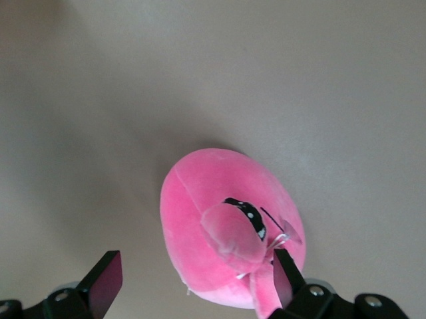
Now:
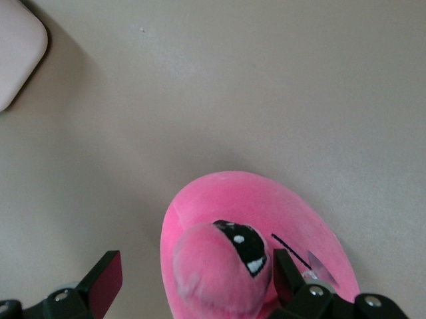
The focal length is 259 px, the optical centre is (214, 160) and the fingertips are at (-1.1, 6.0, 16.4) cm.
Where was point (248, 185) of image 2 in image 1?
[243, 167]
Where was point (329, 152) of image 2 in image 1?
[296, 138]
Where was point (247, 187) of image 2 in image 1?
[242, 169]
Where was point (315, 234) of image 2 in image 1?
[285, 206]
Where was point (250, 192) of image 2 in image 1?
[245, 173]
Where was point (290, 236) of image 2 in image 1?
[272, 209]
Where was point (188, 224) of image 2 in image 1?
[197, 196]
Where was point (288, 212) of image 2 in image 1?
[270, 190]
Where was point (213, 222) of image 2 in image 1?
[225, 199]
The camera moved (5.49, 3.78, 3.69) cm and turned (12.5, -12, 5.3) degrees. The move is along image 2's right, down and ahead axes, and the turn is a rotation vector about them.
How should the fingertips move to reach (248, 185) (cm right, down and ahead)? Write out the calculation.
Match in image 1: (243, 167)
Lens distortion: small
Corrected for the turn = (243, 167) rotated by (-12.5, 12, -5.3) degrees = (305, 221)
Shift in x = 305 − 248 = 57 px
Pixels from centre = 305 − 214 = 91 px
Depth = (focal length × move right − pixels from centre × move ahead) / shift = (259 × 5.49 − 91 × 3.69) / 57 = (1421.91 − 335.79) / 57 = 1086.12 / 57 = 19.1 cm
Right of the camera = (x − centre x) × depth / focal length = (248 − 214) × 19.1 / 259 = 2.5 cm
Down from the camera = (y − centre y) × depth / focal length = (185 − 160) × 19.1 / 259 = 1.8 cm
Offset = (right, down, depth) − fingertips = (2.5, 1.8, 19.1) − (-1.1, 6.0, 16.4) = (3.6, -4.2, 2.7) cm
Is that point where the fingertips would close? no
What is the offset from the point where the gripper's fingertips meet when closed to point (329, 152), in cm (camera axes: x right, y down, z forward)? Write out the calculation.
Match in image 1: (296, 138)
Lens distortion: small
Corrected for the turn = (296, 138) rotated by (-12.5, 12, -5.3) degrees = (361, 185)
Shift in y = 185 − 152 = 33 px
Pixels from centre = 185 − 160 = 25 px
Depth = (focal length × move down − pixels from centre × move ahead) / shift = (259 × 3.78 − 25 × 3.69) / 33 = (979.02 − 92.25) / 33 = 886.77 / 33 = 26.9 cm
Right of the camera = (x − centre x) × depth / focal length = (329 − 214) × 26.9 / 259 = 11.9 cm
Down from the camera = (y − centre y) × depth / focal length = (152 − 160) × 26.9 / 259 = -0.8 cm
Offset = (right, down, depth) − fingertips = (11.9, -0.8, 26.9) − (-1.1, 6.0, 16.4) = (13.0, -6.8, 10.5) cm
Is that point where the fingertips would close? no
